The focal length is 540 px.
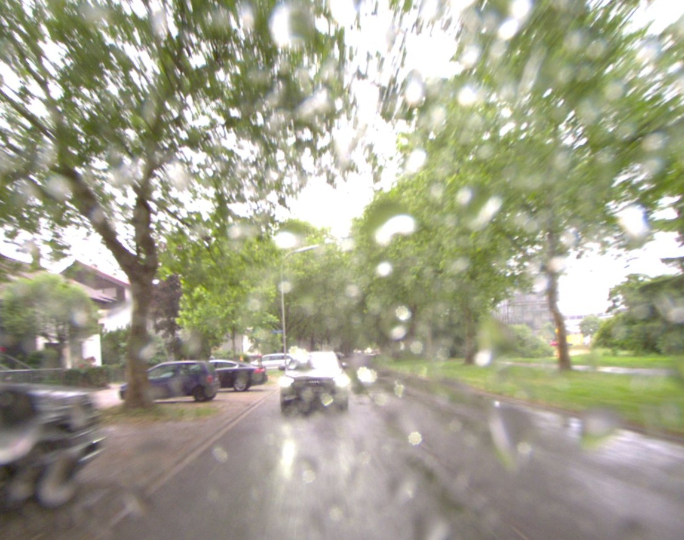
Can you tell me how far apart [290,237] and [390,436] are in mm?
46717

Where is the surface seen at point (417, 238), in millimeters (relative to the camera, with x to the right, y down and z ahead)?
(4794, -1860, 36931)

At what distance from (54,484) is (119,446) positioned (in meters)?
5.46

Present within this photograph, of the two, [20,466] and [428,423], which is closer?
[20,466]

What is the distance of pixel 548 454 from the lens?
801 cm

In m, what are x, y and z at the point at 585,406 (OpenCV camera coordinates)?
(5.55, 3.18, 12.52)

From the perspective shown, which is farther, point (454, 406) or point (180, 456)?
point (454, 406)

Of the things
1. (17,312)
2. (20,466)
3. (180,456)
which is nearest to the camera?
(20,466)

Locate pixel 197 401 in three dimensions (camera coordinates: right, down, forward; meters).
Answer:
(-5.26, 4.73, 18.74)

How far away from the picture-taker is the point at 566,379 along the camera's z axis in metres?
19.9

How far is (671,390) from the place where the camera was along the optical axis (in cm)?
1419

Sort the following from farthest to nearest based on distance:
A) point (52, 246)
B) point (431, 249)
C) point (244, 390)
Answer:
point (431, 249) > point (244, 390) > point (52, 246)

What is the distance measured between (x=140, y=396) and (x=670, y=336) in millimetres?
40379

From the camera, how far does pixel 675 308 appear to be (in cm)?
3214

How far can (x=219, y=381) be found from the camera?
18.7 meters

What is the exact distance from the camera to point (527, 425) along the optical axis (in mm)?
10844

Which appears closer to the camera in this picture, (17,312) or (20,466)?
(20,466)

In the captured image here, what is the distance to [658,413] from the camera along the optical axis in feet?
34.7

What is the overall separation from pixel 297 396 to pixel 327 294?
39.3m

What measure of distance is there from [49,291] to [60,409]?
873 inches

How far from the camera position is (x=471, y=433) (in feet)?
32.8

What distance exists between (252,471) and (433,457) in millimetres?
2739

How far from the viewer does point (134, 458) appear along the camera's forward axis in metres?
8.52
